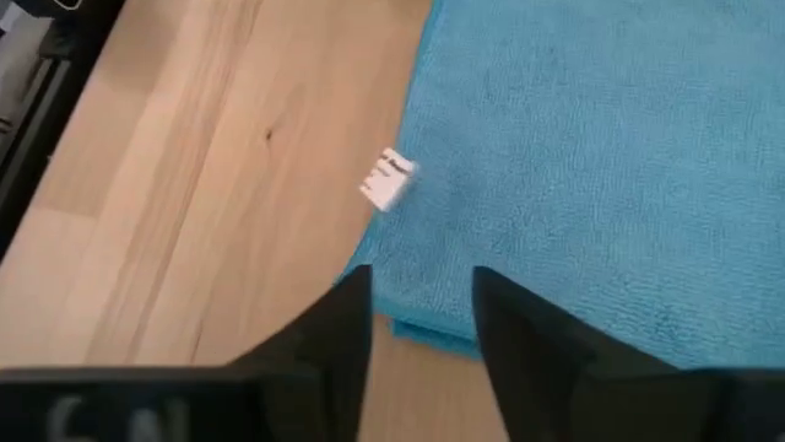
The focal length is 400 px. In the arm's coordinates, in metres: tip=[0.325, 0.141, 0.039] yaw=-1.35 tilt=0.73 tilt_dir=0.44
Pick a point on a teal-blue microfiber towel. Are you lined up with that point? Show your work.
Teal-blue microfiber towel: at (593, 135)
Going straight down, the gripper lands at: (445, 310)
Error right in the picture ≈ 0.063 m
Error up in the picture ≈ 0.069 m
Picture right, in the arm's axes = (cos(yaw), sin(yaw)) = (cos(-1.35), sin(-1.35)) = (0.219, -0.976)
Picture up, in the arm's axes = (-sin(yaw), cos(yaw)) = (0.976, 0.219)
Move = error right × picture right + error up × picture up = 0.063 × (0.219, -0.976) + 0.069 × (0.976, 0.219) = (0.081, -0.046) m
Goal = tip + move = (0.325, 0.141) + (0.081, -0.046) = (0.406, 0.095) m
Distance to move = √(0.081² + (-0.046)²) = 0.093 m
Lined up (within 0.02 m)? 0.093 ≥ 0.02, so no
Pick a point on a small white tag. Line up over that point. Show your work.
Small white tag: at (383, 186)
Going straight down, the gripper lands at: (445, 310)
Error right in the picture ≈ -0.022 m
Error up in the picture ≈ 0.048 m
Picture right, in the arm's axes = (cos(yaw), sin(yaw)) = (cos(-1.35), sin(-1.35)) = (0.219, -0.976)
Picture up, in the arm's axes = (-sin(yaw), cos(yaw)) = (0.976, 0.219)
Move = error right × picture right + error up × picture up = -0.022 × (0.219, -0.976) + 0.048 × (0.976, 0.219) = (0.042, 0.032) m
Goal = tip + move = (0.325, 0.141) + (0.042, 0.032) = (0.367, 0.173) m
Distance to move = √(0.042² + 0.032²) = 0.053 m
Lined up before moving (within 0.02 m)? 0.053 ≥ 0.02, so no
